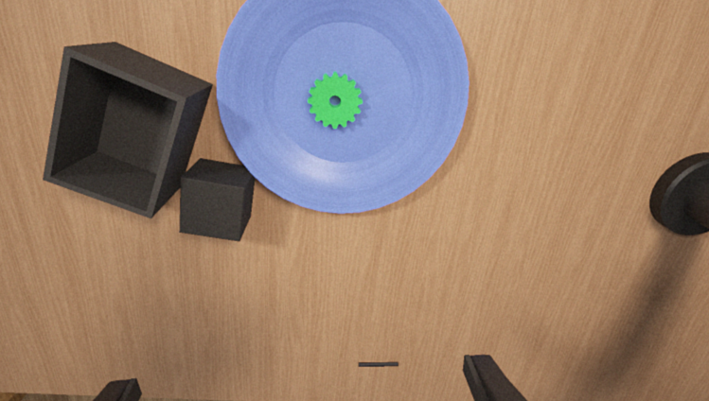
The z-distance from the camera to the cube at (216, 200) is 0.359 m.
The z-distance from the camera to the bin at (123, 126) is 0.381 m.
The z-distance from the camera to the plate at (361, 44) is 0.359 m.
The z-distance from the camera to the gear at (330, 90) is 0.363 m.
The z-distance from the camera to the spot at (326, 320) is 0.493 m.
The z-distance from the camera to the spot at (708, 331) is 0.525 m.
